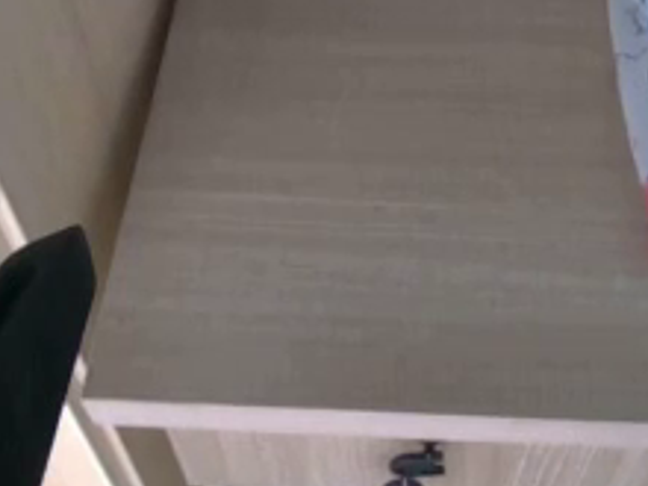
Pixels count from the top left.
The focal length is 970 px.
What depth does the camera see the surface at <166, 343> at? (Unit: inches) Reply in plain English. From the viewpoint of this photo, the surface at <166, 343> is 19.8in away.
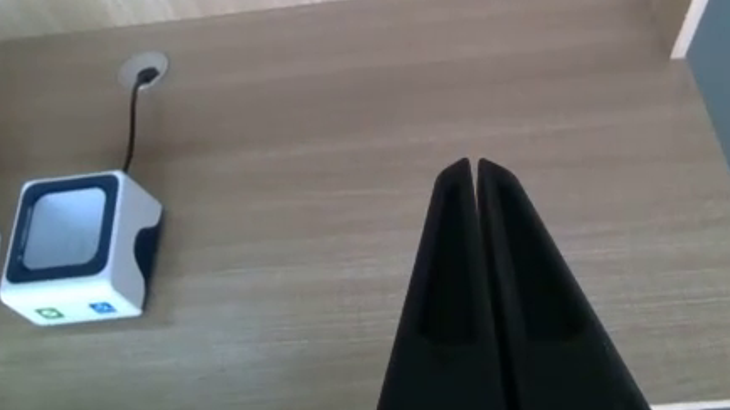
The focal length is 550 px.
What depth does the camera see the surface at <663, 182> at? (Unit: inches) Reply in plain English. From the viewpoint of this photo, the surface at <663, 182> is 18.2in away.
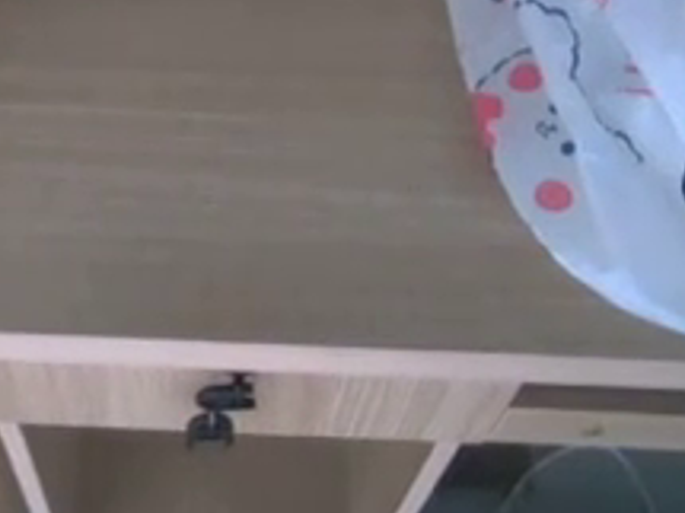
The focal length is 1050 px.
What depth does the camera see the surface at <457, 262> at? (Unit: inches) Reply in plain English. From the viewpoint of this photo, the surface at <457, 262> is 20.5in away.
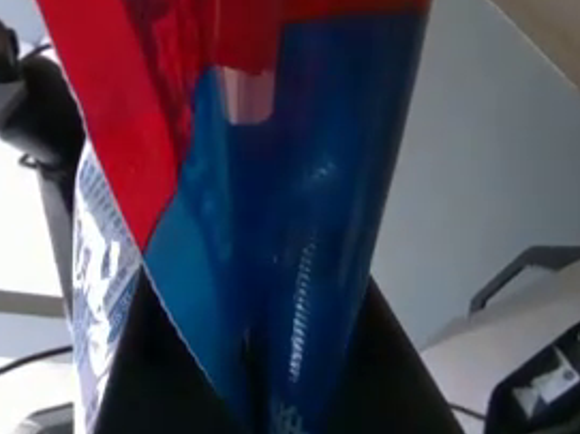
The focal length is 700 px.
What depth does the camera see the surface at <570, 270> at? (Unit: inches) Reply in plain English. From the viewpoint of this photo, the surface at <570, 270> is 45.8in away.
